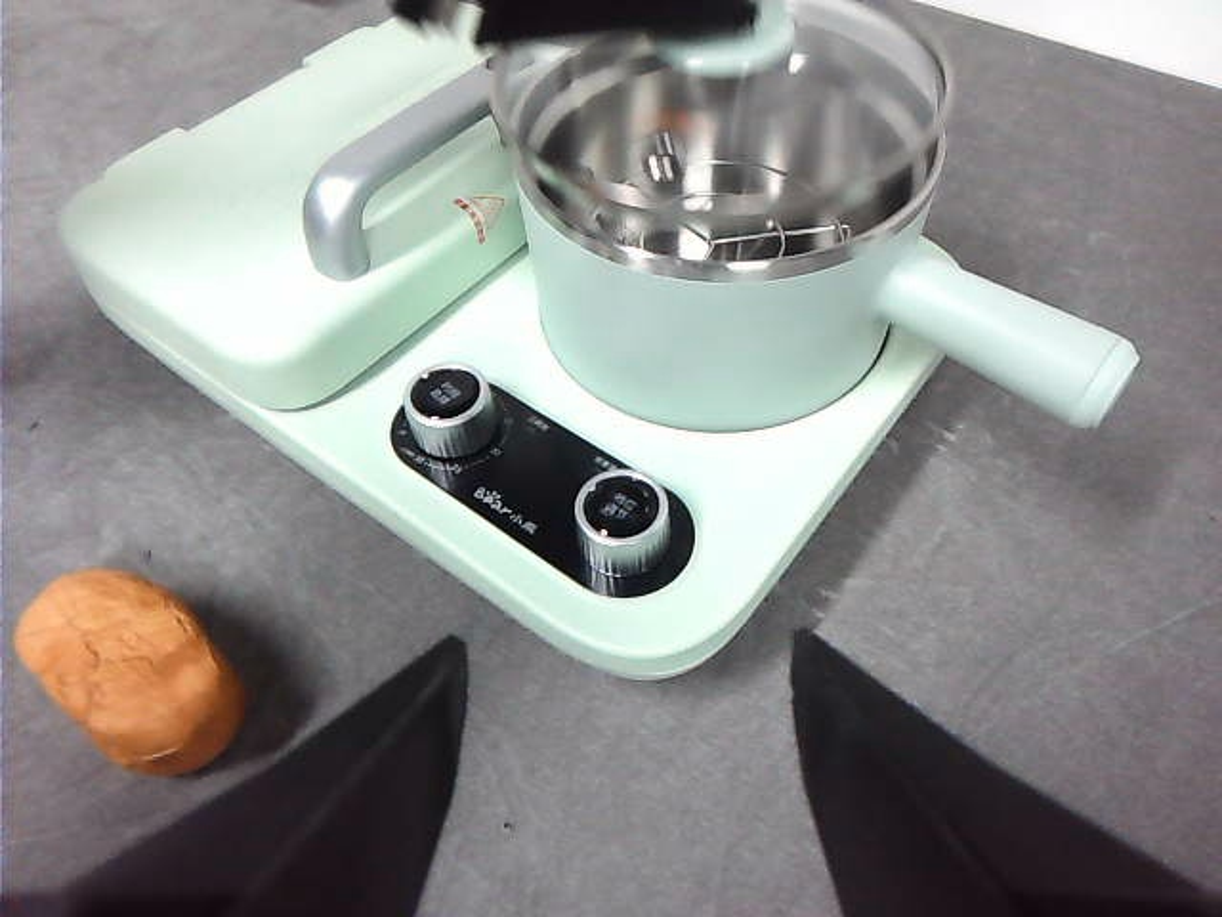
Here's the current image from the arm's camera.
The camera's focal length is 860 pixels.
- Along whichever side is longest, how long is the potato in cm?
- 9.1 cm
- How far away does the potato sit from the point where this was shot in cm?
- 30.3 cm
